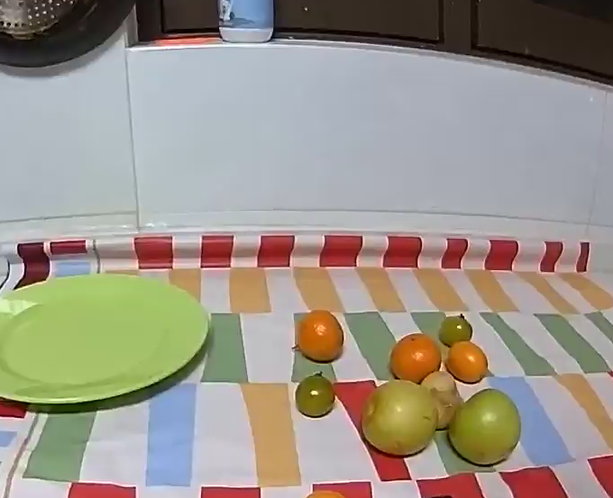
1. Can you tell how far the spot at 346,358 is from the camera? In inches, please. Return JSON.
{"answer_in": 18.0}
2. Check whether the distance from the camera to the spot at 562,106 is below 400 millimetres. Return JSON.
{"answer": false}
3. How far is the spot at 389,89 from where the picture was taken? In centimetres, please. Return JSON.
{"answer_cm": 60.2}
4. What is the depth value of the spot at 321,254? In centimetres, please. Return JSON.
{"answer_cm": 63.0}
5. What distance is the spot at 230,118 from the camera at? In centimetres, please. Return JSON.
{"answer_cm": 58.6}
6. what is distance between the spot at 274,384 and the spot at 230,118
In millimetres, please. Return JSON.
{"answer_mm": 305}
